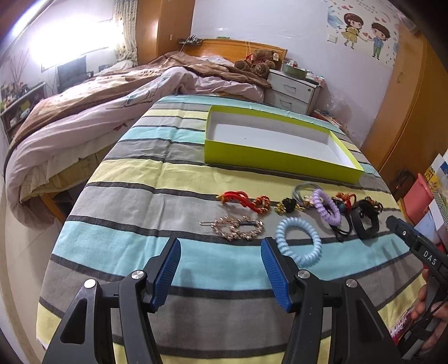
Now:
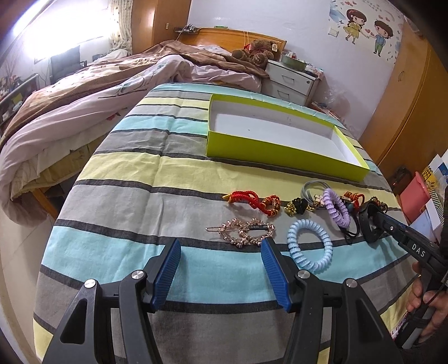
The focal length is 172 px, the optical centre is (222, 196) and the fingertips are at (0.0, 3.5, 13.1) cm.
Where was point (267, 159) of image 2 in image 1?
[261, 164]
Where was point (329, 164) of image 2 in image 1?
[324, 168]
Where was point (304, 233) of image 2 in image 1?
[293, 230]
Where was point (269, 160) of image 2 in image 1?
[263, 165]
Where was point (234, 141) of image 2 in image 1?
[230, 148]
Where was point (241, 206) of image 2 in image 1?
[233, 205]
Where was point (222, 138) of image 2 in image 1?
[219, 146]
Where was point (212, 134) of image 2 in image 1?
[209, 143]
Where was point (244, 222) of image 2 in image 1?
[235, 219]
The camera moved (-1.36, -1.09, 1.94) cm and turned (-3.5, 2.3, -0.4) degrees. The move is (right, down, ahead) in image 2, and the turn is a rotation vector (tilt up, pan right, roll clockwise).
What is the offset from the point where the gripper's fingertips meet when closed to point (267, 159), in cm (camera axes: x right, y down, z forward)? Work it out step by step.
In image 1: (261, 164)
Lens distortion: too large to triangulate
Estimated depth ≈ 20.4 cm
Right of the camera ≈ 5.6 cm
Down from the camera ≈ -4.5 cm
Offset = (right, down, depth) - fingertips = (5.6, -4.5, 20.4) - (0.0, 3.5, 13.1) = (5.6, -8.0, 7.3) cm
If I closed now, would that point be between the fingertips? no
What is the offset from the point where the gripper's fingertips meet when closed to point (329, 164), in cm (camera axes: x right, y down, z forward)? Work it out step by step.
In image 1: (324, 168)
Lens distortion: too large to triangulate
Estimated depth ≈ 20.7 cm
Right of the camera ≈ 15.3 cm
Down from the camera ≈ -4.4 cm
Offset = (right, down, depth) - fingertips = (15.3, -4.4, 20.7) - (0.0, 3.5, 13.1) = (15.3, -7.9, 7.6) cm
If I closed now, would that point be between the fingertips? no
